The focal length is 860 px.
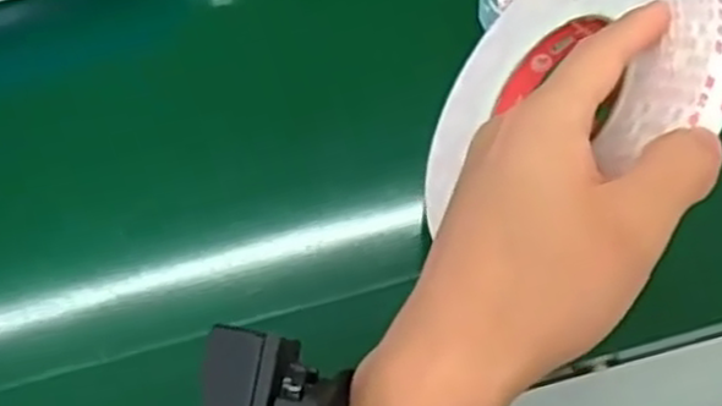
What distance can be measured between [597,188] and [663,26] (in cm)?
8.9

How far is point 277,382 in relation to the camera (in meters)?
0.271

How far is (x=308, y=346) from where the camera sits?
465mm

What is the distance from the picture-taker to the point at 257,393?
0.883 feet

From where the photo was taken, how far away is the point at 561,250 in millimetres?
266

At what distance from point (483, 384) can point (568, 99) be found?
9.5cm

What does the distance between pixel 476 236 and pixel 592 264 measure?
0.037 metres

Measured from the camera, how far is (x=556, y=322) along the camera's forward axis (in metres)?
0.266

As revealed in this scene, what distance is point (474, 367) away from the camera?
0.872 ft

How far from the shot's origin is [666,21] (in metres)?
0.320

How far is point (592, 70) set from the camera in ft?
0.955

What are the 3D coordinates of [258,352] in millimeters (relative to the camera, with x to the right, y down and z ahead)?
(-33, 48, 272)

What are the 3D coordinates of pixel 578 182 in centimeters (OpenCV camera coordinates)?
(6.7, -0.6, 26.9)

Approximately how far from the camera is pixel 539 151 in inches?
10.79

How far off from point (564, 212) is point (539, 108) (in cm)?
3.5

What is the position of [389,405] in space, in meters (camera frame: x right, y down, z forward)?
(0.009, 0.063, 0.267)

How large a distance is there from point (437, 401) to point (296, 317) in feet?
0.677
